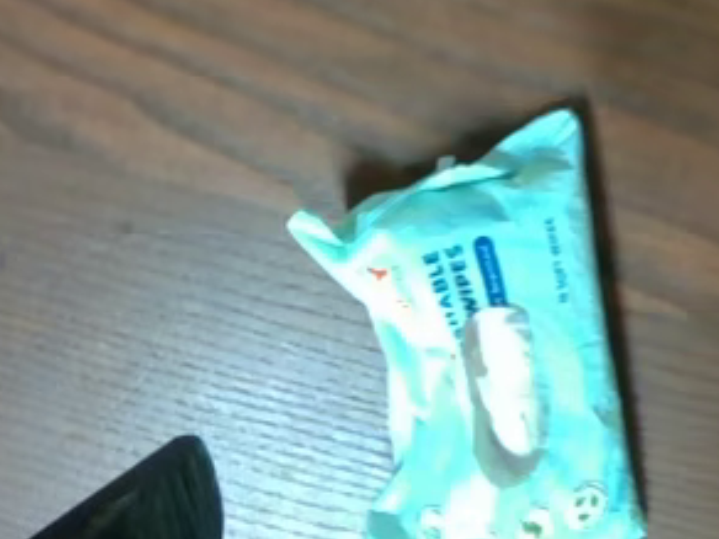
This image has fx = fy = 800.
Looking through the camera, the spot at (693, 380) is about 21.8 centimetres away.
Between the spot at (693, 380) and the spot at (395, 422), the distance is 8.5 centimetres.
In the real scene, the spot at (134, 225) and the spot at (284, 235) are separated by 4.3 centimetres, point to point.
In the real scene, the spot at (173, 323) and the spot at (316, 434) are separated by 5.2 centimetres, point to point.
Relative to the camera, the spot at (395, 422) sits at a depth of 21.9 centimetres.
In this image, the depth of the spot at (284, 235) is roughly 23.5 centimetres.
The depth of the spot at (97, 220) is 24.6 centimetres.
